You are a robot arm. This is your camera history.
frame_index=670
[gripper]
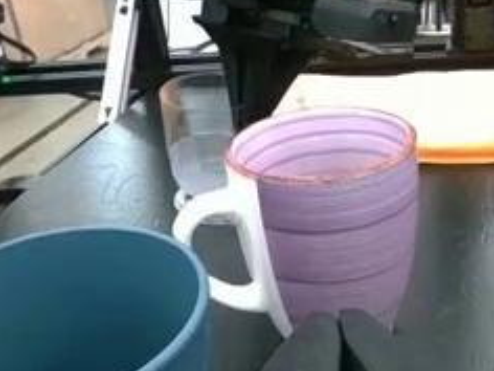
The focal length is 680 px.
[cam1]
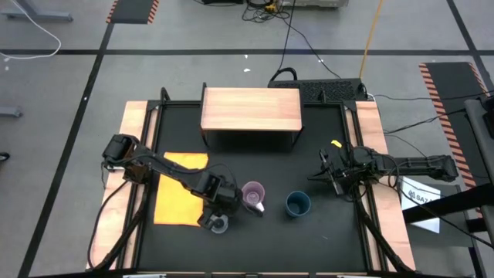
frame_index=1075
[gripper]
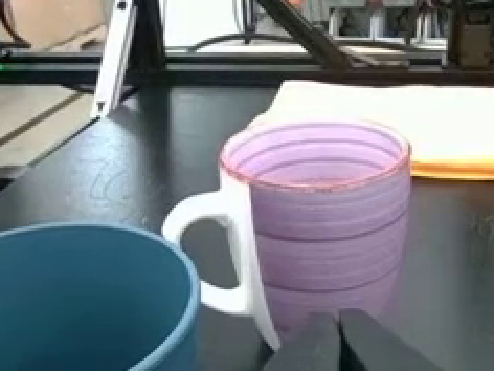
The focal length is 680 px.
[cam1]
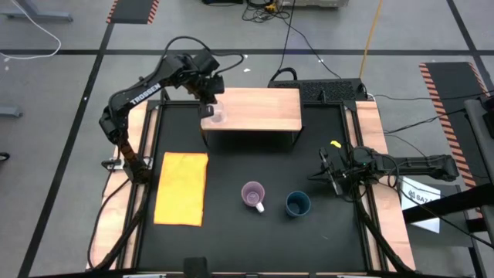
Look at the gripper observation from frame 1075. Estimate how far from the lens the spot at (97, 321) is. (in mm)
about 211 mm

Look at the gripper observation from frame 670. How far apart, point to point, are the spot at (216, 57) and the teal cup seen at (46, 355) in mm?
about 615 mm

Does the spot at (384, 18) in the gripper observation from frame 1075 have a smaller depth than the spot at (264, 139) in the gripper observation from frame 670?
no

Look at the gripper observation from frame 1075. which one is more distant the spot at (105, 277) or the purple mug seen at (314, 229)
the purple mug seen at (314, 229)

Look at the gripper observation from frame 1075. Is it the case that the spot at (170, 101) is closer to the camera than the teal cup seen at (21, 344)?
no

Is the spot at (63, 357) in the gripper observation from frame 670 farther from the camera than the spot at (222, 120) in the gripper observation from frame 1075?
no

